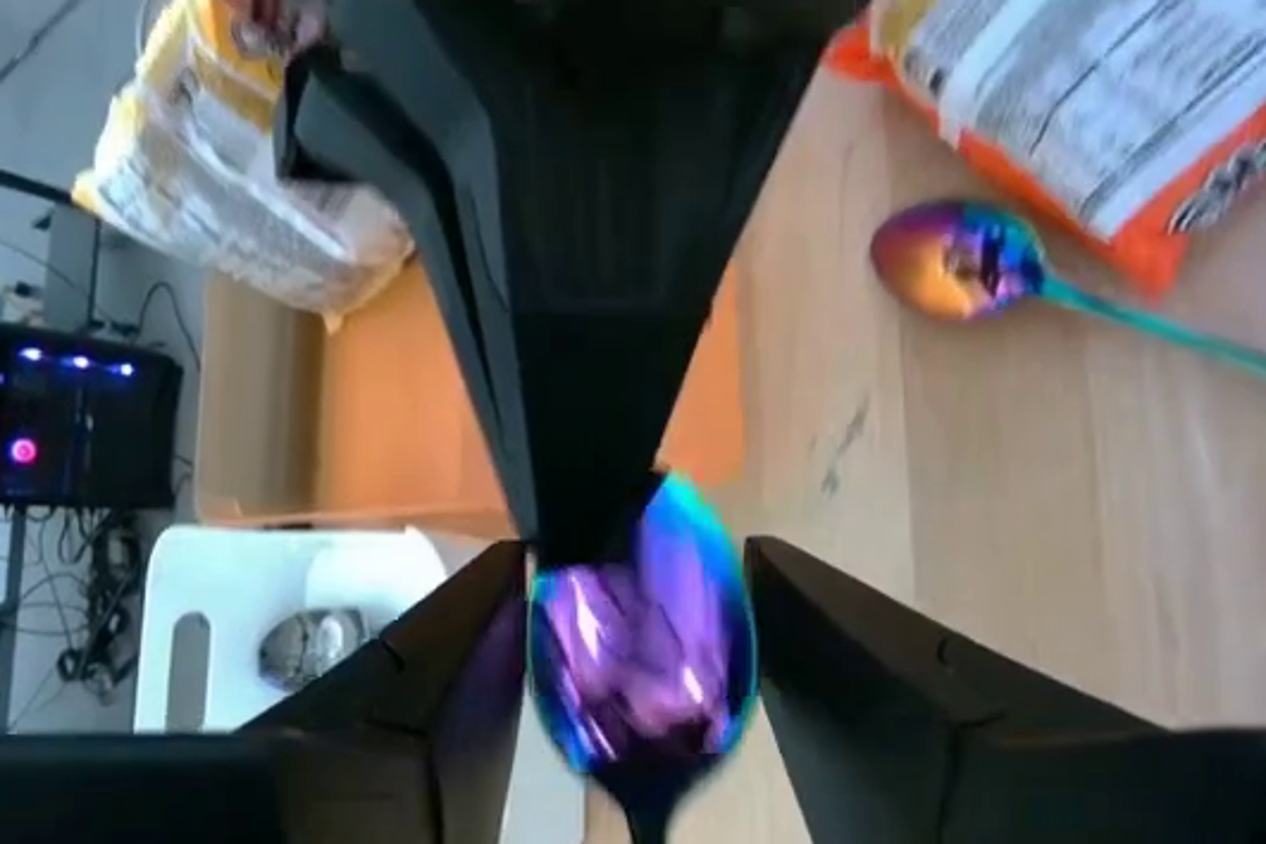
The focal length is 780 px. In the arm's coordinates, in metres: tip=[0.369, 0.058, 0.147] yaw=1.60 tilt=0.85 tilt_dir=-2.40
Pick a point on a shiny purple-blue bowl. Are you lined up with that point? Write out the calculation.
Shiny purple-blue bowl: pixel (640, 640)
Where the gripper would land if lowered straight down: (628, 562)
Offset right in the picture ≈ 0.005 m
Offset up in the picture ≈ -0.010 m
Picture right, in the arm's axes = (cos(yaw), sin(yaw)) = (cos(1.60), sin(1.60)) = (-0.029, 1.000)
Picture up, in the arm's axes = (-sin(yaw), cos(yaw)) = (-1.000, -0.029)
Move = offset right × picture right + offset up × picture up = 0.005 × (-0.029, 1.000) + (-0.010) × (-1.000, -0.029) = (0.010, 0.005) m
New position = tip + move = (0.369, 0.058) + (0.010, 0.005) = (0.379, 0.063) m
Length of the move = √(0.010² + 0.005²) = 0.011 m
Lined up (within 0.02 m)? 0.011 < 0.02, so yes
